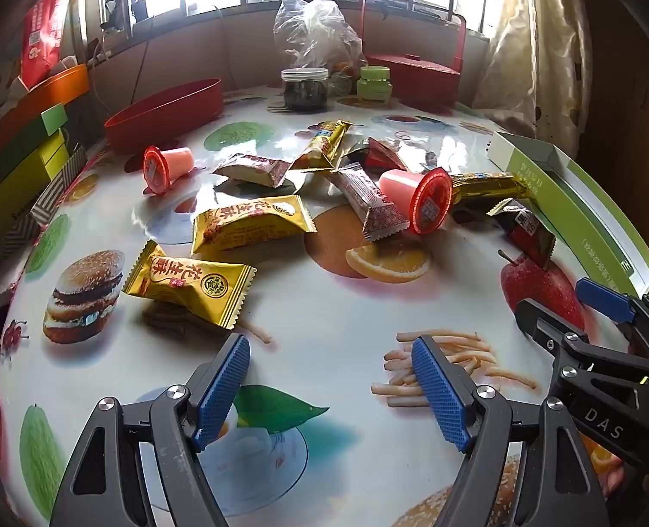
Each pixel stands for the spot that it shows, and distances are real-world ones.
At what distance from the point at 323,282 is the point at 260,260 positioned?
42mm

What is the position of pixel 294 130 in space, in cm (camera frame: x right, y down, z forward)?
(-3.6, -15.8, 28.6)

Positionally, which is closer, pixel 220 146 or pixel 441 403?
pixel 441 403

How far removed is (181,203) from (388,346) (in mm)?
194

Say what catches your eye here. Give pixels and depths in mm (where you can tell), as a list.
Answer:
- printed plastic tablecloth [331,308]: 137 mm
- dark-filled clear jar [305,89]
- red oval tray [168,111]: 268 mm
- red foil lid [421,199]: 147 mm

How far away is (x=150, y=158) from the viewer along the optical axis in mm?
189

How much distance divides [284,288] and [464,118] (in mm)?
442

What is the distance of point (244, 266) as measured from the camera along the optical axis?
0.469ft

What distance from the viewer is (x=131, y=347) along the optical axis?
0.384ft

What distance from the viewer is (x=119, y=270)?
152 millimetres

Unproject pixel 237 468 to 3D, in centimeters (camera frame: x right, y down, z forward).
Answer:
(-3.8, 8.8, 8.4)

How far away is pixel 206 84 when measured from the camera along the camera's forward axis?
37.9cm

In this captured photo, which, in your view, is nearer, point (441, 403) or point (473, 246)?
point (441, 403)

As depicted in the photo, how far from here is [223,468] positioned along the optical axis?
0.08 meters

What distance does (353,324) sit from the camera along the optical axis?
0.428 feet

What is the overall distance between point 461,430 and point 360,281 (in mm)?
99

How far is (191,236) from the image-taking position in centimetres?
17.2

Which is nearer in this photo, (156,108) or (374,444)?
(374,444)
